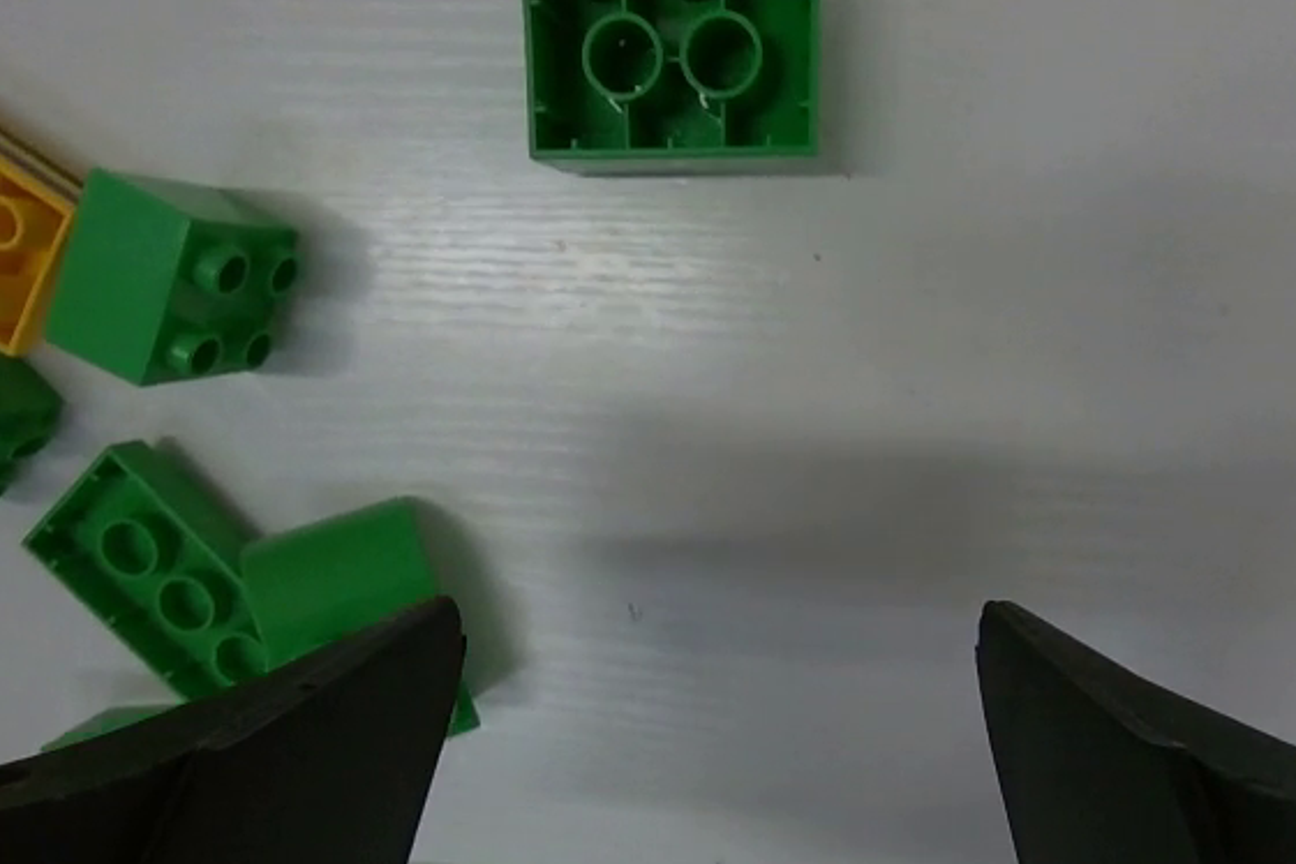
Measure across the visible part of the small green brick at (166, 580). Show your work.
True size ~ 3.4 cm
Edges: (115, 631), (233, 514)
Size in pixels = sqrt((233 - 115)**2 + (631 - 514)**2) = 166 px
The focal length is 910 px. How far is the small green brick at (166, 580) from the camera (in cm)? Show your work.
Depth = focal length * true size / size in pixels = 910 * 3.4 / 166 = 18.6 cm
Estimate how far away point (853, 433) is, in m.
0.176
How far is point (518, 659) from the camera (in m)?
0.194
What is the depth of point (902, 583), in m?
0.182
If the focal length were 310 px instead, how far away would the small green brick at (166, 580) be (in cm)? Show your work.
Depth = focal length * true size / size in pixels = 310 * 3.4 / 166 = 6.3 cm
